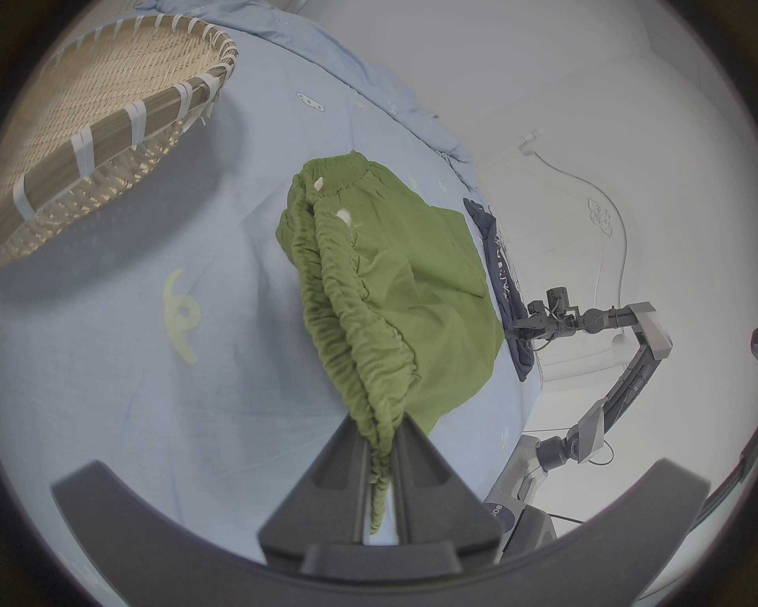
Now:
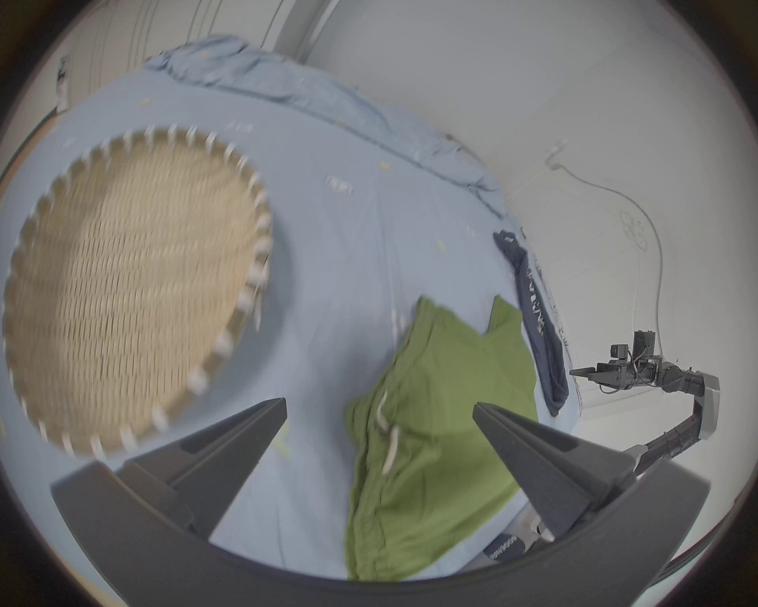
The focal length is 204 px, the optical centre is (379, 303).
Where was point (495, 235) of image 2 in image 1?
[465, 200]
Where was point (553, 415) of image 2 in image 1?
[521, 379]
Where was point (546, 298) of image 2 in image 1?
[510, 270]
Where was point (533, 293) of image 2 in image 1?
[500, 260]
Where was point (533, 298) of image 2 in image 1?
[500, 265]
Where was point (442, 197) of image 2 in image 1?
[415, 149]
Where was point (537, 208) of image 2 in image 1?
[506, 189]
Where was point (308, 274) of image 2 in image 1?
[262, 153]
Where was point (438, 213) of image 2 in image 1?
[411, 158]
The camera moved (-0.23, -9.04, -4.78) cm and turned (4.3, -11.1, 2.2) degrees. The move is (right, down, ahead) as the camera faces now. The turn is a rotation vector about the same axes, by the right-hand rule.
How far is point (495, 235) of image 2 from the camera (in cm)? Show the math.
Match in image 1: (465, 200)
Lens distortion: too large to triangulate
Depth by eye ≈ 65.5 cm
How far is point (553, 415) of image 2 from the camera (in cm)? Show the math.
Match in image 1: (521, 379)
Lens distortion: too large to triangulate
Depth by eye ≈ 43.2 cm
